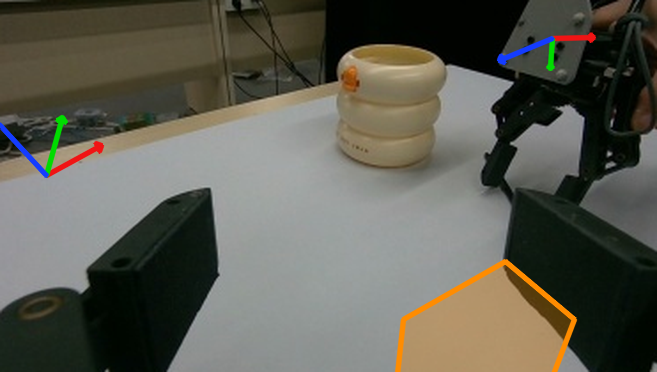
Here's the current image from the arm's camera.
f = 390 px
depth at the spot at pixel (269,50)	185 cm
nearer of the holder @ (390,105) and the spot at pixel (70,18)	the holder @ (390,105)
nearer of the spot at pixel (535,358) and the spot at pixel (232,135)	the spot at pixel (535,358)
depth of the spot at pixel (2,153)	179 cm
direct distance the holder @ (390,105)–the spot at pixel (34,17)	150 cm
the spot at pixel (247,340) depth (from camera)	22 cm
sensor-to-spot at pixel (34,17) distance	129 cm
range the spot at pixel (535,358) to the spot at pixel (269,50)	184 cm
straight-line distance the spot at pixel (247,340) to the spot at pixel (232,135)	28 cm
